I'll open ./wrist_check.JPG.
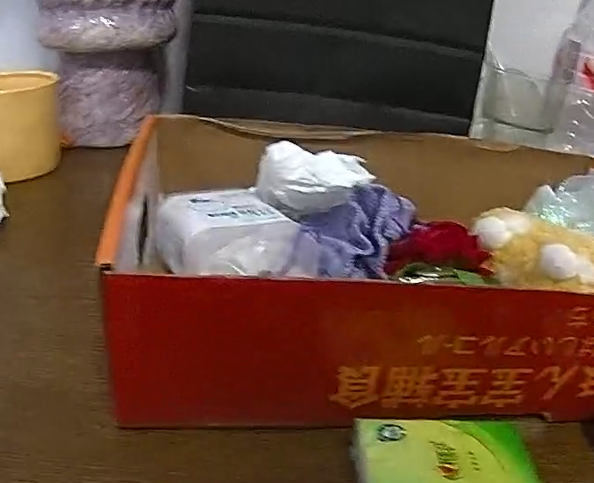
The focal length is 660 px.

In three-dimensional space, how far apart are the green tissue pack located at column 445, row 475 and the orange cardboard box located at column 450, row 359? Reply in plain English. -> The vector from the green tissue pack located at column 445, row 475 to the orange cardboard box located at column 450, row 359 has a length of 5.3 cm.
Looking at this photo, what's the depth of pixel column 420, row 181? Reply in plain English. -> Pixel column 420, row 181 is at a depth of 46.8 cm.
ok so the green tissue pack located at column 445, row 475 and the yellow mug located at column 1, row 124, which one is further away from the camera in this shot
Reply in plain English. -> Between the yellow mug located at column 1, row 124 and the green tissue pack located at column 445, row 475, the one that lies farther from the camera is the yellow mug.
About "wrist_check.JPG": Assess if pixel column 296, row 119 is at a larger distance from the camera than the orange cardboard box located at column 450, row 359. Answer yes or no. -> Yes.
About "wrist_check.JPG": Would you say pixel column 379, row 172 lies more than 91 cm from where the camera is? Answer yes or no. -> No.
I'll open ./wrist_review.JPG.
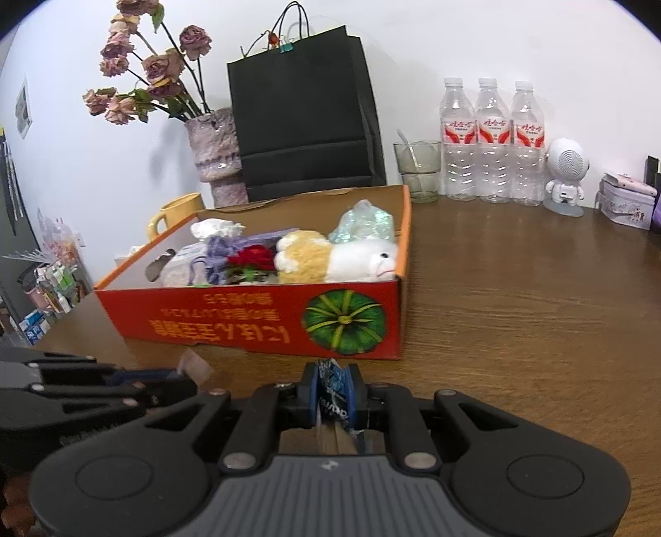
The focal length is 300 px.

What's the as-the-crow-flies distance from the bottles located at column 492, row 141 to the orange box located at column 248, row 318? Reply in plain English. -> The distance from the bottles located at column 492, row 141 to the orange box located at column 248, row 318 is 47.0 cm.
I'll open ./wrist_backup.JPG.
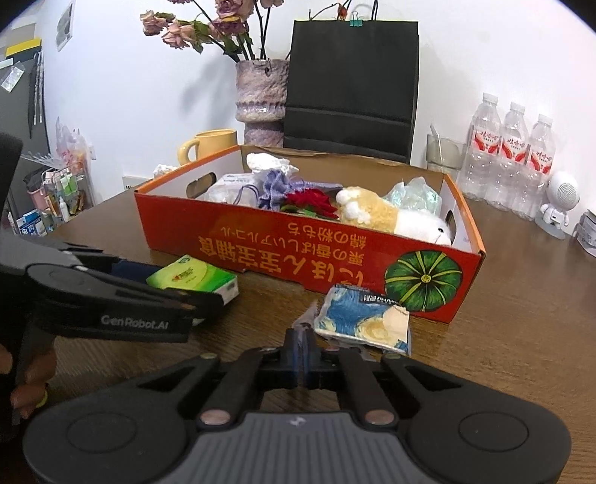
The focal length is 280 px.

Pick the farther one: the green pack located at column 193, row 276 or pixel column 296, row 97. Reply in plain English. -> For the green pack located at column 193, row 276 versus pixel column 296, row 97, the deeper object is pixel column 296, row 97.
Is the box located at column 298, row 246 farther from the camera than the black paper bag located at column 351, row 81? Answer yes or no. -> No.
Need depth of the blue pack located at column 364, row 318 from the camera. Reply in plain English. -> Seen from the camera, the blue pack located at column 364, row 318 lies at a depth of 19.0 cm.
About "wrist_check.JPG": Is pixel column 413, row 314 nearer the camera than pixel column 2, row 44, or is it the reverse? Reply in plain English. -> Of pixel column 2, row 44 and pixel column 413, row 314, the one nearer the lens is pixel column 413, row 314.
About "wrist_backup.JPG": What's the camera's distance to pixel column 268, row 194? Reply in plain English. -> The depth of pixel column 268, row 194 is 31.5 cm.
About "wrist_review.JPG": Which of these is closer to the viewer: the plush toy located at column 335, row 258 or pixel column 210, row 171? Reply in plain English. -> Between the plush toy located at column 335, row 258 and pixel column 210, row 171, the one that comes first in depth is the plush toy located at column 335, row 258.
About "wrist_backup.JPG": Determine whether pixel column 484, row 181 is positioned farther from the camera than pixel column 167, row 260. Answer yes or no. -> Yes.
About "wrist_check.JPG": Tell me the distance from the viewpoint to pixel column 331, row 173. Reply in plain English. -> Measured from the camera, pixel column 331, row 173 is 34.9 cm away.
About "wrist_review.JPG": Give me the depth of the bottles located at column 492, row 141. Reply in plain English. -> From the lens, the bottles located at column 492, row 141 is about 41.3 cm away.
